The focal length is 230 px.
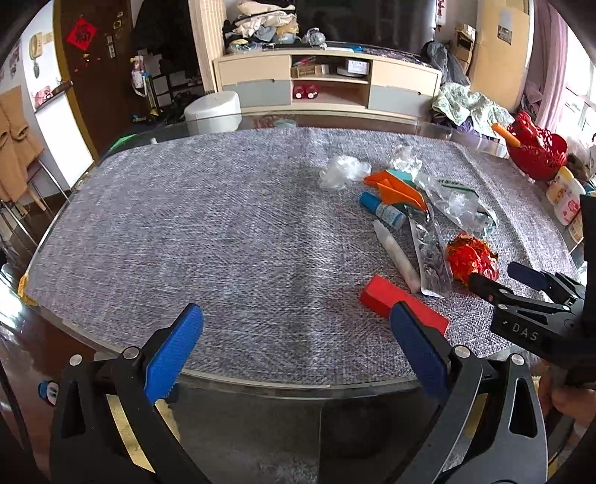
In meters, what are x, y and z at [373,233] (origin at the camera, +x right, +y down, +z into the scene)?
(0.077, -0.006, 0.230)

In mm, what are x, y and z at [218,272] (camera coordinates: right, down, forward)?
(-75, 30, 204)

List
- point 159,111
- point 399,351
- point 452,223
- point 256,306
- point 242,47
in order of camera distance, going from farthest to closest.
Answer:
point 159,111
point 242,47
point 452,223
point 256,306
point 399,351

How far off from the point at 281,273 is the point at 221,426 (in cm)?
14.3

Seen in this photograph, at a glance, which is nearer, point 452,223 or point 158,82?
point 452,223

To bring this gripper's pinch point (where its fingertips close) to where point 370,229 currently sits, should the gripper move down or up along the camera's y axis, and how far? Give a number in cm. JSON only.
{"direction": "up", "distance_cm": 4.5}

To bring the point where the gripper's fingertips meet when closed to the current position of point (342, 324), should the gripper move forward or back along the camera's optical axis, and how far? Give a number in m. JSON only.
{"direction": "forward", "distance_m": 0.042}

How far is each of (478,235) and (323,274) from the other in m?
0.197

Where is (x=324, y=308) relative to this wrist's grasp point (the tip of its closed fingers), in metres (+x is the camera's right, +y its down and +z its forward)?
(0.021, 0.021, 0.050)

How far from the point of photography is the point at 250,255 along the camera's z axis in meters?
0.217

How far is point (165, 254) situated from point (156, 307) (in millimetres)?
62

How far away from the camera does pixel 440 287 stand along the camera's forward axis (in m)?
0.179

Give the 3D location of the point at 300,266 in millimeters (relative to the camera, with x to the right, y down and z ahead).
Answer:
(2, 23, 207)

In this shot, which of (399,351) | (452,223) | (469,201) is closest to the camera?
(399,351)

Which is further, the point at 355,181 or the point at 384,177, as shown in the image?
the point at 355,181

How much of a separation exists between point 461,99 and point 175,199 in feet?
5.781

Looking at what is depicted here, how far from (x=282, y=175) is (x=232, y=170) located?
0.075 m

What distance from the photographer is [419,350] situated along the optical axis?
3.00 inches

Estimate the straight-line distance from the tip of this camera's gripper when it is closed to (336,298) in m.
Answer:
0.066

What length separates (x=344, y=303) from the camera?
18.4 centimetres

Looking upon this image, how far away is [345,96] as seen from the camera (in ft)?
4.472

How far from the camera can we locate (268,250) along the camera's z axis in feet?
0.718

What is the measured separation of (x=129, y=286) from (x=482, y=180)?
532 millimetres

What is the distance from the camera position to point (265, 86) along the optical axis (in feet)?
3.959

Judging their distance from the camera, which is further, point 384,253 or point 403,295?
point 384,253

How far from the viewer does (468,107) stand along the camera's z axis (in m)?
1.059

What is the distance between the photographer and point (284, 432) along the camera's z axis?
121 mm
